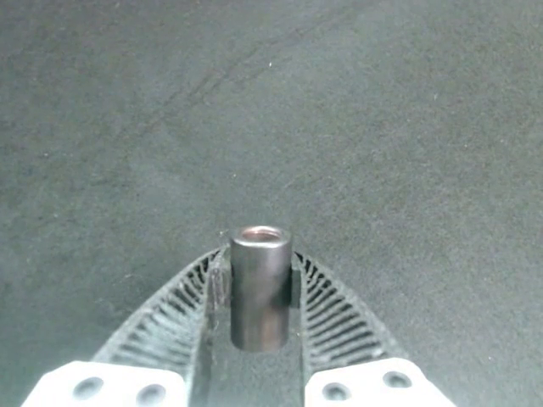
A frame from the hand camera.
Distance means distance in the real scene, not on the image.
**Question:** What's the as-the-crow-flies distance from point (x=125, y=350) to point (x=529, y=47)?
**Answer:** 27.3cm

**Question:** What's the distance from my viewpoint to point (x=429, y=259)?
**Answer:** 18.2cm

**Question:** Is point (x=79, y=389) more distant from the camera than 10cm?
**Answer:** no

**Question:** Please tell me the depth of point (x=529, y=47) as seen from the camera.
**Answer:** 23.6cm

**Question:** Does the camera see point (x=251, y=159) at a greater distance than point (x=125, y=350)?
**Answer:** yes

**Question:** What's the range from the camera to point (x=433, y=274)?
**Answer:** 18.0cm

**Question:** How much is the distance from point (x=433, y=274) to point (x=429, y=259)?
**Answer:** 0.7cm

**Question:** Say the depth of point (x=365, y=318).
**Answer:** 9.5cm

